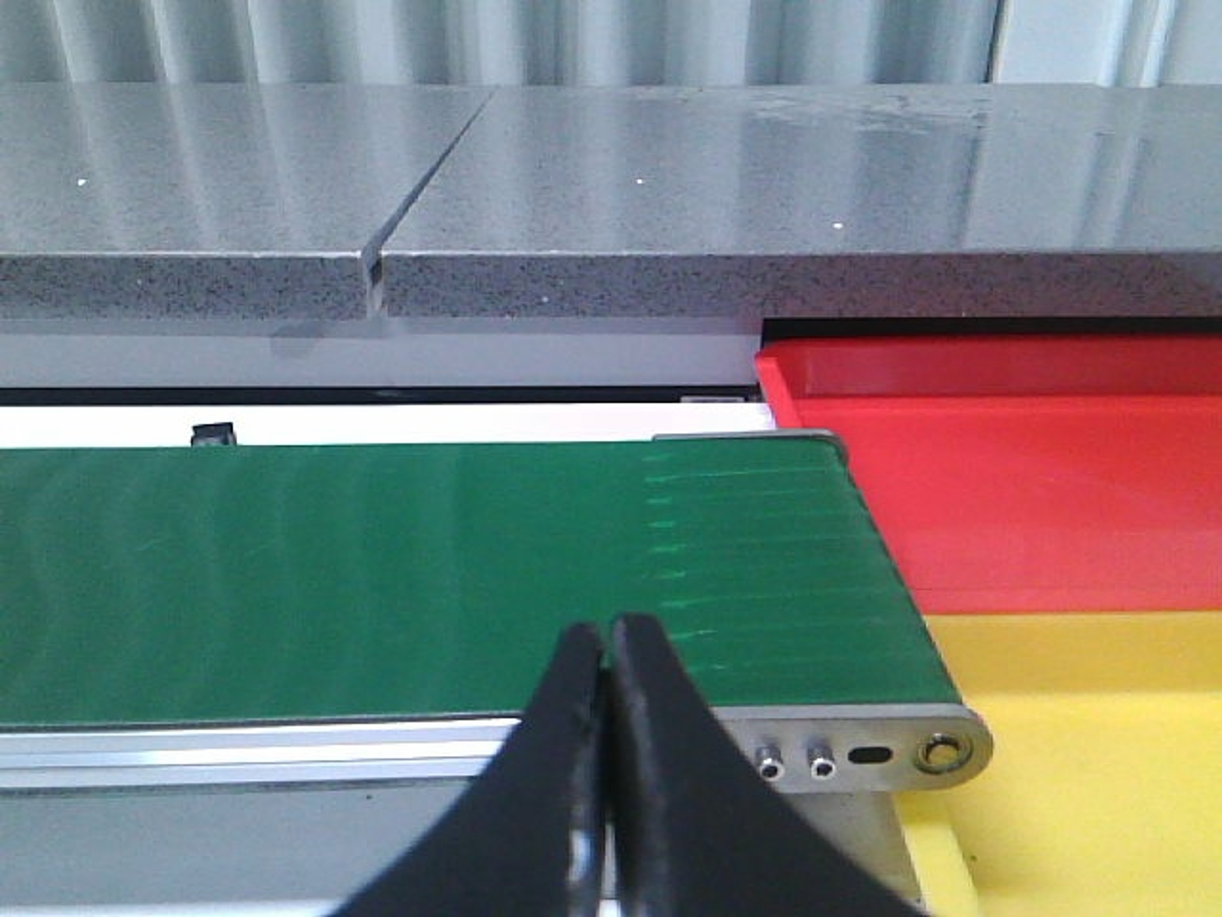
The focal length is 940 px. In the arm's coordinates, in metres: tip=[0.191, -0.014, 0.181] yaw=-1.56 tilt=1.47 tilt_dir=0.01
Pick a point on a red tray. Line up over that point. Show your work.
Red tray: pixel (1032, 478)
Spot straight below the gripper: below the picture
Error right in the picture ≈ 0.211 m
Error up in the picture ≈ 0.336 m
Picture right, in the arm's axes = (cos(yaw), sin(yaw)) = (cos(-1.56), sin(-1.56)) = (0.011, -1.000)
Picture up, in the arm's axes = (-sin(yaw), cos(yaw)) = (1.000, 0.011)
Move = error right · picture right + error up · picture up = 0.211 · (0.011, -1.000) + 0.336 · (1.000, 0.011) = (0.338, -0.207) m
New position = tip + move = (0.191, -0.014) + (0.338, -0.207) = (0.529, -0.221) m
Distance to move = √(0.338² + (-0.207)²) = 0.396 m
Lined up to begin with (within 0.02 m)? 0.396 ≥ 0.02, so no
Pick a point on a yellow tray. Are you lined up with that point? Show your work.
Yellow tray: pixel (1091, 763)
Spot straight below the gripper: below the picture
Error right in the picture ≈ 0.159 m
Error up in the picture ≈ 0.151 m
Picture right, in the arm's axes = (cos(yaw), sin(yaw)) = (cos(-1.56), sin(-1.56)) = (0.011, -1.000)
Picture up, in the arm's axes = (-sin(yaw), cos(yaw)) = (1.000, 0.011)
Move = error right · picture right + error up · picture up = 0.159 · (0.011, -1.000) + 0.151 · (1.000, 0.011) = (0.153, -0.157) m
New position = tip + move = (0.191, -0.014) + (0.153, -0.157) = (0.344, -0.171) m
Distance to move = √(0.153² + (-0.157)²) = 0.219 m
Lined up (within 0.02 m)? 0.219 ≥ 0.02, so no
